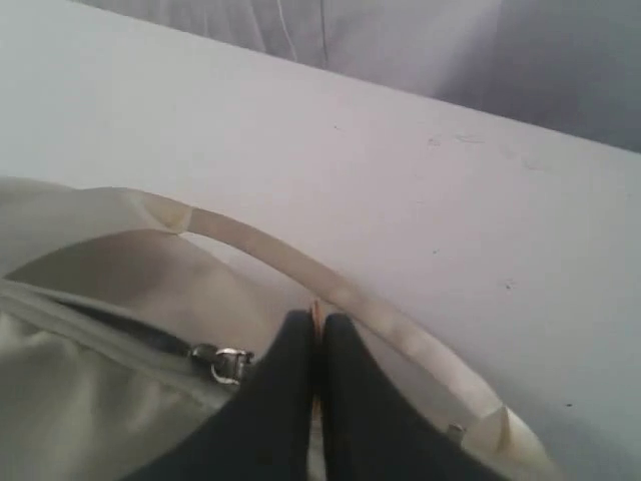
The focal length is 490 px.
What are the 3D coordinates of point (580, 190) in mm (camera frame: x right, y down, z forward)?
(176, -19, 337)

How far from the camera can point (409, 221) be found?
0.342 meters

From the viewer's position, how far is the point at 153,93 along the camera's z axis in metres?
0.438

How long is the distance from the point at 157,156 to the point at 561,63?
1.090 ft

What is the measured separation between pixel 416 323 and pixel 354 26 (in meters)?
0.289

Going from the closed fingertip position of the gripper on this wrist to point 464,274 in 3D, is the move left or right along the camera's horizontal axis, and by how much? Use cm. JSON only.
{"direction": "right", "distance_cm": 9.4}

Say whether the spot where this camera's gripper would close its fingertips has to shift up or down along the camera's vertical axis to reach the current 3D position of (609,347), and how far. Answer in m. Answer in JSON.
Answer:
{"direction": "down", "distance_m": 0.042}

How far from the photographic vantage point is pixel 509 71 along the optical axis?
42.7 cm

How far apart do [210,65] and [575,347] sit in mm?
361

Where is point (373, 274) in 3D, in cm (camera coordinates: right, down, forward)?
(3.5, 3.7, 32.7)

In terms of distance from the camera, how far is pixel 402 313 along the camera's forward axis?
0.307 metres

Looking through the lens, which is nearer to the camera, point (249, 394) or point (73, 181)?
point (249, 394)

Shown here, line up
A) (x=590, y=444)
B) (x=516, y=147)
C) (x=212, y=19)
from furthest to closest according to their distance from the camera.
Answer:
(x=212, y=19), (x=516, y=147), (x=590, y=444)

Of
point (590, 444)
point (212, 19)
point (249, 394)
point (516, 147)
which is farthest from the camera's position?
point (212, 19)

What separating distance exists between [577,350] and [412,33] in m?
0.291

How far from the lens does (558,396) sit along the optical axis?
27.8 centimetres

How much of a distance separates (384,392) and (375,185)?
284 mm

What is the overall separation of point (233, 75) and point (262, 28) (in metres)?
0.114

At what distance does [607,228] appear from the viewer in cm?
32.1

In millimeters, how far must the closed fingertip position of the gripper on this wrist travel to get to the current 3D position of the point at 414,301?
204

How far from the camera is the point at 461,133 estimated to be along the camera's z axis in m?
0.372

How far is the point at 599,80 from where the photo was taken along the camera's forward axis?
0.396m

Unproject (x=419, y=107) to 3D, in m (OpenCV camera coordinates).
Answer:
(0.078, -0.087, 0.390)

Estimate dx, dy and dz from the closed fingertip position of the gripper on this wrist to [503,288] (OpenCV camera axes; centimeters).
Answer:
(11.6, 1.2, 19.1)

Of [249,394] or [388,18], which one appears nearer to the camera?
[249,394]

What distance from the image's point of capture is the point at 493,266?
0.319 m

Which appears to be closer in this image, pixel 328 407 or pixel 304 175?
pixel 328 407
